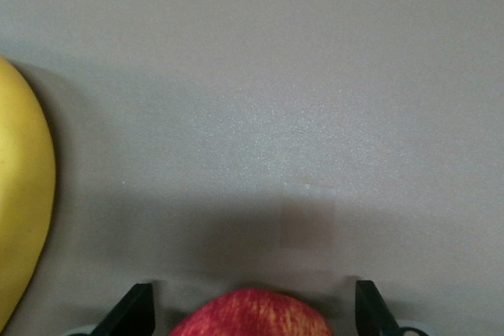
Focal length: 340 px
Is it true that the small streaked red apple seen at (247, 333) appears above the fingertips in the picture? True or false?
False
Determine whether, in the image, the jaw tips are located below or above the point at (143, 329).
Above
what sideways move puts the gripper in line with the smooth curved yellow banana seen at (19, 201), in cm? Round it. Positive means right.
-9
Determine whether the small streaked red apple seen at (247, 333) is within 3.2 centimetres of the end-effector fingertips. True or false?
False
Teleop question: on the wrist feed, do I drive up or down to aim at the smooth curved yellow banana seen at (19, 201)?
up
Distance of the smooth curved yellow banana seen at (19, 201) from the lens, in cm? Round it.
13
